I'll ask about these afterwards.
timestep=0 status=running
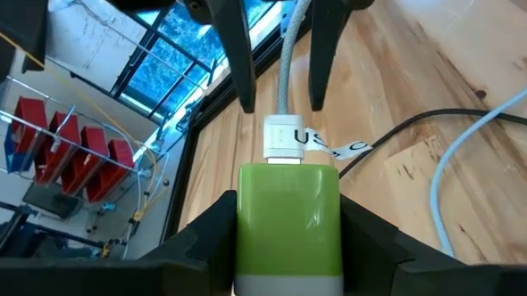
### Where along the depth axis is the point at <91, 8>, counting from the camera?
291.0 centimetres

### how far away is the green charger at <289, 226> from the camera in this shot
8.6 centimetres

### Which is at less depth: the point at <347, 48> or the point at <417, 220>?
the point at <417, 220>

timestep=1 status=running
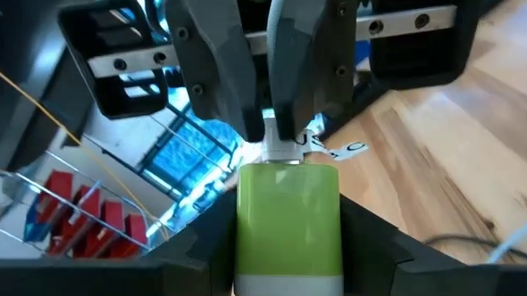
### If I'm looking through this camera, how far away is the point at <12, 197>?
349.8 centimetres

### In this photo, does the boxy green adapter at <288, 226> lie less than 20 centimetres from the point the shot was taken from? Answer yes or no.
yes

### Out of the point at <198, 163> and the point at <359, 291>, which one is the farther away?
the point at <198, 163>

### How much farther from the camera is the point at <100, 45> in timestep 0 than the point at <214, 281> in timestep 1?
306.5 centimetres

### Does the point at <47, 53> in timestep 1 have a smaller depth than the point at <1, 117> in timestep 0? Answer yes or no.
yes

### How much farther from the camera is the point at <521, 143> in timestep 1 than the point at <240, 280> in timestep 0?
18.8 centimetres

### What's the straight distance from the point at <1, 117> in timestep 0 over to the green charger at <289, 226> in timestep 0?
457.9 centimetres

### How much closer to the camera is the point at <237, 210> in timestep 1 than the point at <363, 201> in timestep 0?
16.7 centimetres

